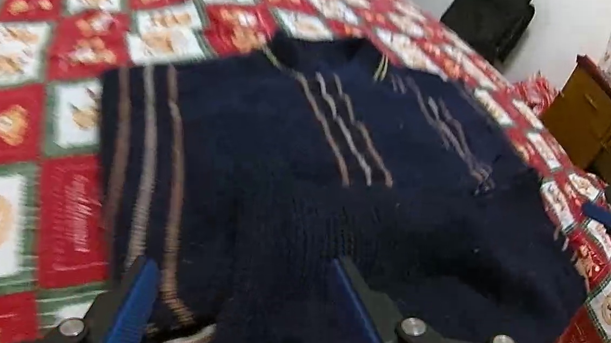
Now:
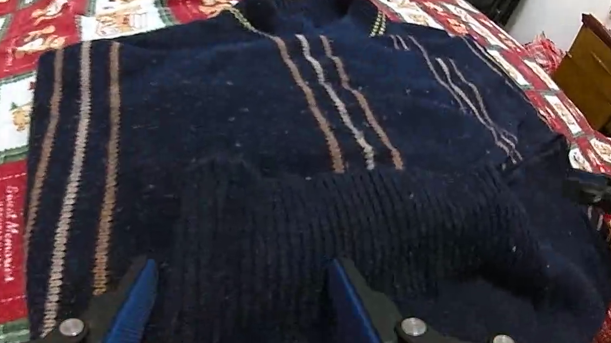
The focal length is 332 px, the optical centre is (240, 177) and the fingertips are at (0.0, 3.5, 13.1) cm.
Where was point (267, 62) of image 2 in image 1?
[292, 96]
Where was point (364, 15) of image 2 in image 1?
[370, 61]
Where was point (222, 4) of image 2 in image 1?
[251, 38]
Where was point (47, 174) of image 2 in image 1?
[122, 170]
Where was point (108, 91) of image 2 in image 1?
[169, 107]
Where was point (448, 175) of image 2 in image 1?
[429, 195]
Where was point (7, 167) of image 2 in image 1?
[75, 160]
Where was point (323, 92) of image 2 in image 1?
[335, 123]
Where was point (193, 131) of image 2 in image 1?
[236, 146]
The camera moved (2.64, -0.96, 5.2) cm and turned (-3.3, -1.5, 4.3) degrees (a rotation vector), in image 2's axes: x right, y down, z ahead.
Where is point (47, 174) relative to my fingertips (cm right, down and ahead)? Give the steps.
In image 1: (122, 170)
Lens distortion: too large to triangulate
Depth: about 13.7 cm
Right of the camera: about -9.1 cm
Down from the camera: about -0.1 cm
Offset = (right, down, depth) - fingertips = (-9.1, -0.1, 13.7) - (0.0, 3.5, 13.1) = (-9.1, -3.6, 0.6) cm
Between the fingers? no
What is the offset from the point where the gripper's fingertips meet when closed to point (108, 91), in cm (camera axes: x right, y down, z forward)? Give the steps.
In image 1: (169, 107)
Lens distortion: too large to triangulate
Depth: about 16.9 cm
Right of the camera: about -7.3 cm
Down from the camera: about -4.8 cm
Offset = (right, down, depth) - fingertips = (-7.3, -4.8, 16.9) - (0.0, 3.5, 13.1) = (-7.3, -8.3, 3.8) cm
Between the fingers? no
